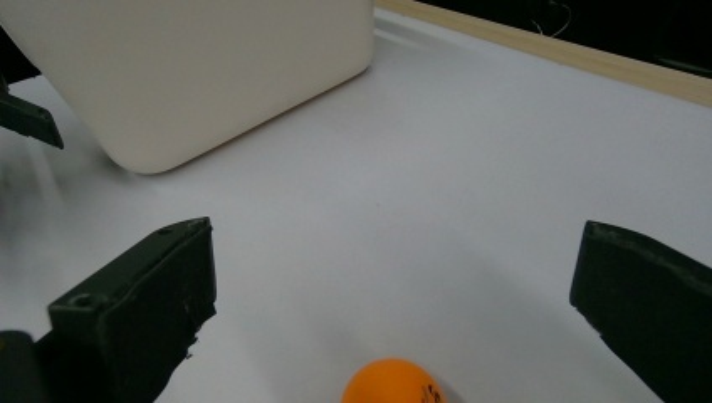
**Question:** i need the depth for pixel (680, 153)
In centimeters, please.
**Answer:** Its depth is about 23.7 centimeters.

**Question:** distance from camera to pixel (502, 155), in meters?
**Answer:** Maybe 0.254 meters.

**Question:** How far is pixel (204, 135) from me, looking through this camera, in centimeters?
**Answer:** Around 26.8 centimeters.

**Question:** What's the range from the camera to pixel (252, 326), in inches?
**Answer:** Close to 7.3 inches.

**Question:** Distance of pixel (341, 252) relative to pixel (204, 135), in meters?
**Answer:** About 0.142 meters, straight-line.

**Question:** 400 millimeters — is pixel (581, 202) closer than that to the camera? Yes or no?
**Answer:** yes

